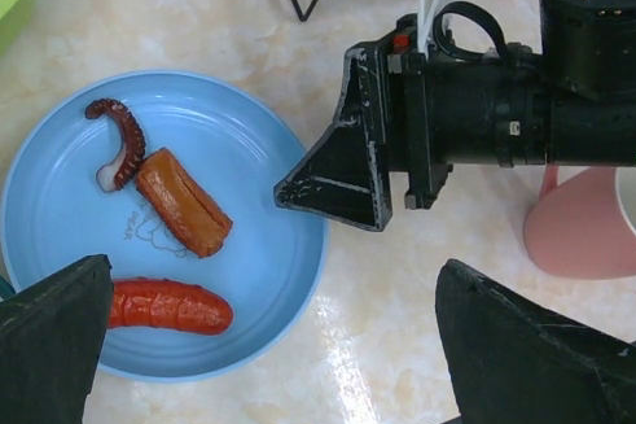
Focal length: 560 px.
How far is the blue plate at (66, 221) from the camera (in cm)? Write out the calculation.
Real span ≈ 19.9 cm
Edges: (50, 113), (285, 330)
Apparent span = sqrt((285 - 50)^2 + (330 - 113)^2) = 320 px
Depth = focal length * real span / apparent span = 560 * 19.9 / 320 = 34.8 cm
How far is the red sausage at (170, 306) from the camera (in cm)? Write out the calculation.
Real span ≈ 2.7 cm
Edges: (169, 329), (173, 282)
Apparent span = sqrt((173 - 169)^2 + (329 - 282)^2) = 47 px
Depth = focal length * real span / apparent span = 560 * 2.7 / 47 = 32.2 cm
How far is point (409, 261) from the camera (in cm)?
40.8
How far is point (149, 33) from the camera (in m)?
0.409
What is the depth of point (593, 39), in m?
0.212
